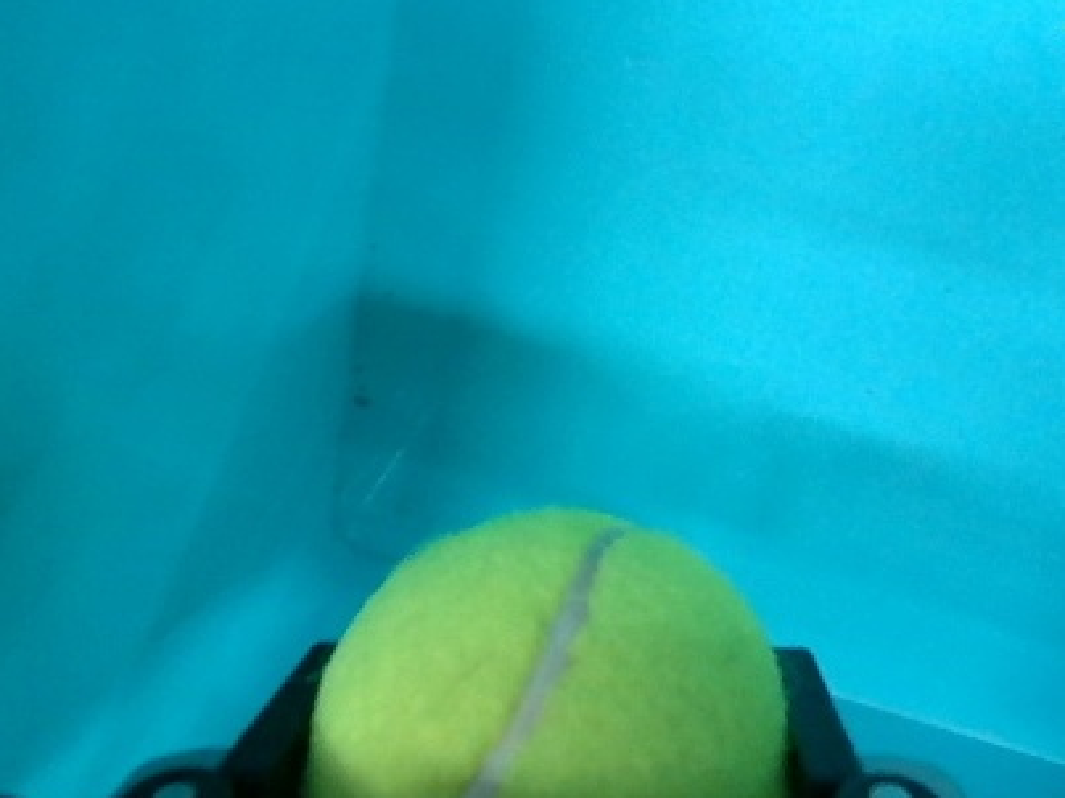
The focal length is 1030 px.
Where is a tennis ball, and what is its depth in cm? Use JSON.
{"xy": [550, 759], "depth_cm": 10.8}
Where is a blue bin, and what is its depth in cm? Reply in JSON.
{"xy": [868, 138], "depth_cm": 18.0}
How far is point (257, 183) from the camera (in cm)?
15.6
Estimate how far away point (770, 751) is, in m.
0.122
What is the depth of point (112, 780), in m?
0.171
